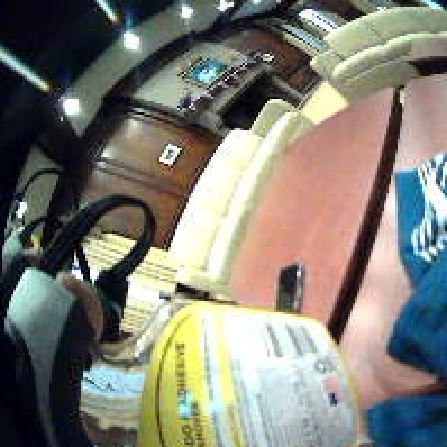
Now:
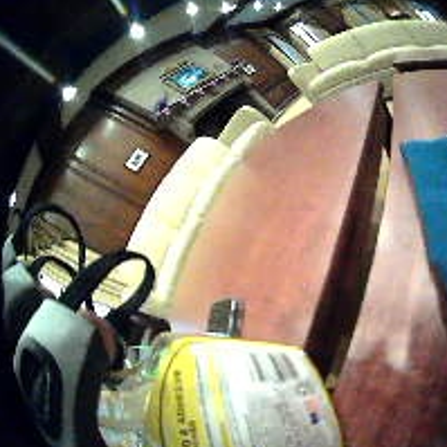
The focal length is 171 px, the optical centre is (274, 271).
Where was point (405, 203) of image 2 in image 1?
[392, 209]
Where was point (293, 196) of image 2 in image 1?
[332, 198]
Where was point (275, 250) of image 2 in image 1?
[323, 233]
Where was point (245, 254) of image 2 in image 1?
[302, 237]
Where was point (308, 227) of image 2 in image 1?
[343, 220]
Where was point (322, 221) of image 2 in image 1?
[350, 217]
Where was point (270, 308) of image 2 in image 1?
[322, 266]
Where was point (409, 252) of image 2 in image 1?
[390, 234]
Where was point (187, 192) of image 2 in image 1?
[229, 182]
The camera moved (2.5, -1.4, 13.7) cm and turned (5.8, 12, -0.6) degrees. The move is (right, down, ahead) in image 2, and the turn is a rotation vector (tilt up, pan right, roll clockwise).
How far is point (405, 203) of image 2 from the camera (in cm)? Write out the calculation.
Same point in image 1: (392, 209)
Lens distortion: too large to triangulate
Depth ≈ 9.8 cm
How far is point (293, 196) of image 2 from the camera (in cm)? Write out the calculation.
Same point in image 1: (332, 198)
Lens distortion: too large to triangulate
Depth ≈ 21.6 cm
